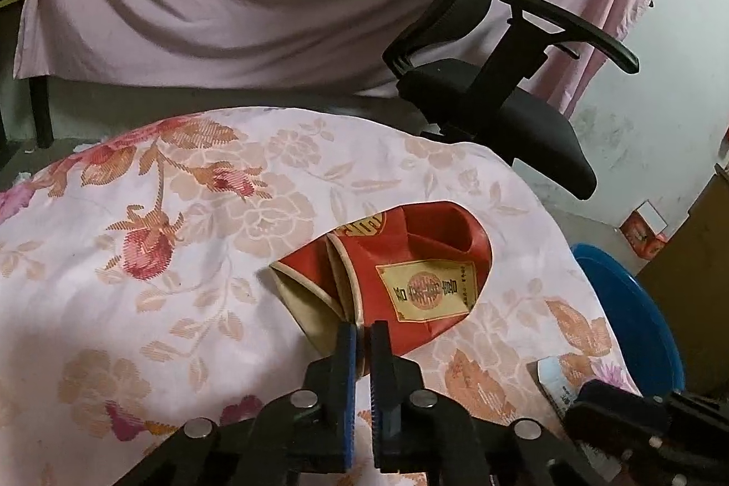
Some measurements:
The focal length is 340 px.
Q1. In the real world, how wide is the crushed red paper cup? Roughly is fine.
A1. 6 cm

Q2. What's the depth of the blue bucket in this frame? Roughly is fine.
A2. 37 cm

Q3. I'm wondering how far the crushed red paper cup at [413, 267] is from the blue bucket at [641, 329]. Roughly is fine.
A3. 47 cm

